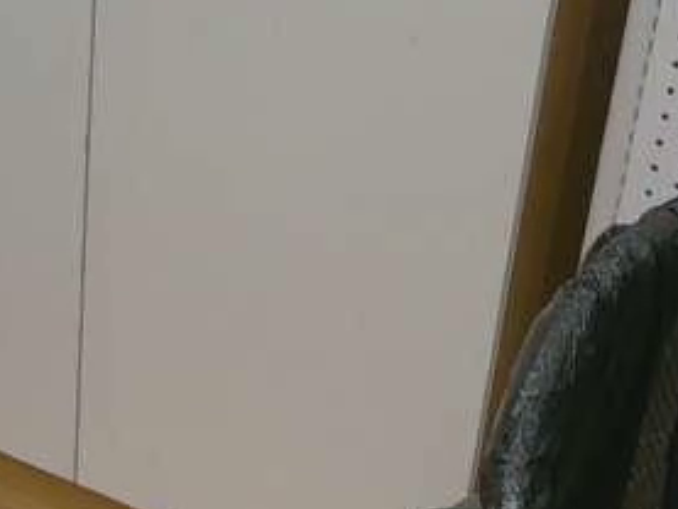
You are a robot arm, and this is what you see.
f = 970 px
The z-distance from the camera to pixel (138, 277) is 83 cm.
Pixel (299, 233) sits 74 cm from the camera.
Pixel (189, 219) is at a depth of 80 cm.
